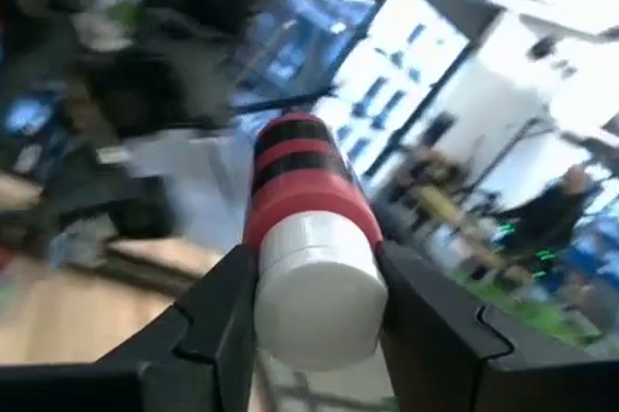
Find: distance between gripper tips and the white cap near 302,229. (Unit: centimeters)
1.7
